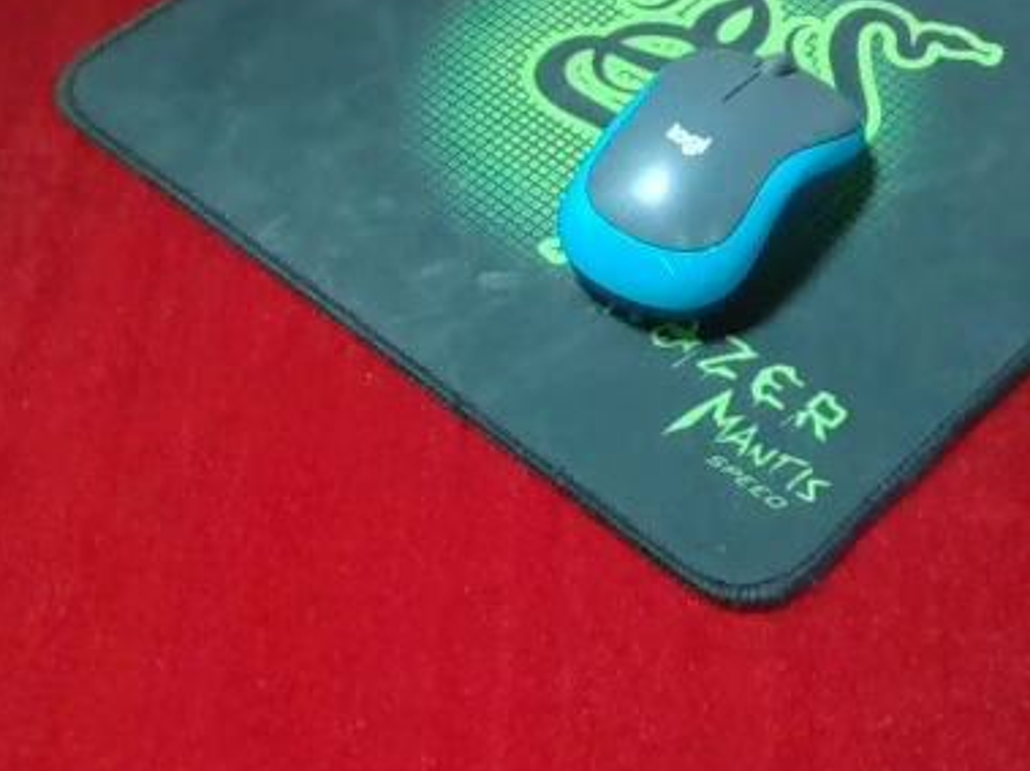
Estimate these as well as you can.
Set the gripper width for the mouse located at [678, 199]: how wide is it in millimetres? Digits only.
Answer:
52
